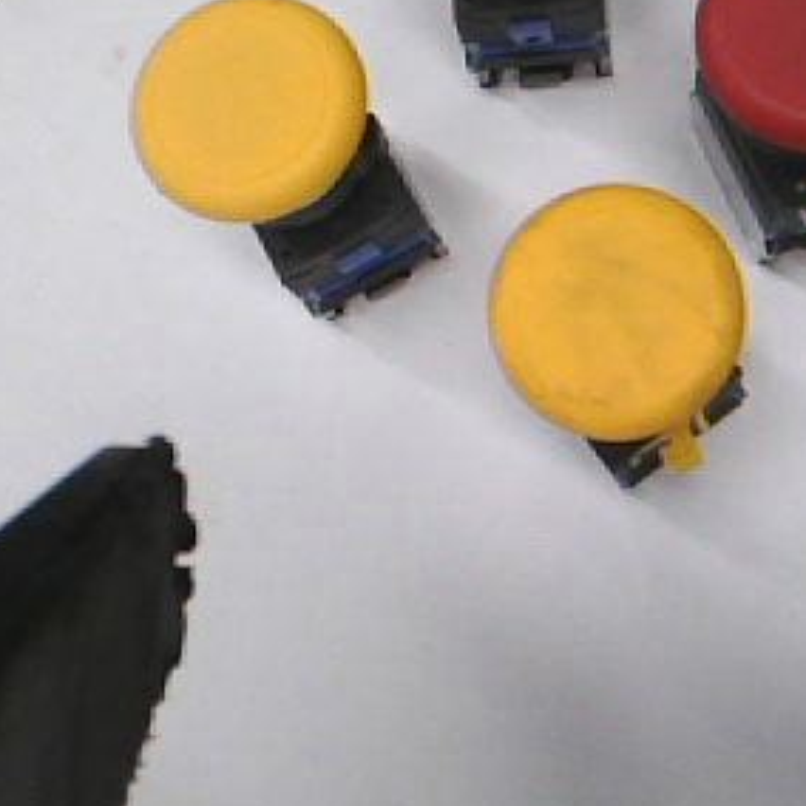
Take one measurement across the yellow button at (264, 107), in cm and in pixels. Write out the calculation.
True size ≈ 3.7 cm
Edges: (134, 107), (364, 107)
Apparent size = 364 - 134 = 230 px
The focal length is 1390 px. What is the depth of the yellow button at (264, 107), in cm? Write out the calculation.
Depth = focal length × true size / apparent size = 1390 × 3.7 / 230 = 22.4 cm
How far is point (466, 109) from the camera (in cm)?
29.6
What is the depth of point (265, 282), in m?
0.29
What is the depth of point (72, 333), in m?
0.29
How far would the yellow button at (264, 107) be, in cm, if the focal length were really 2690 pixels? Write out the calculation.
Depth = focal length × true size / apparent size = 2690 × 3.7 / 230 = 43.3 cm
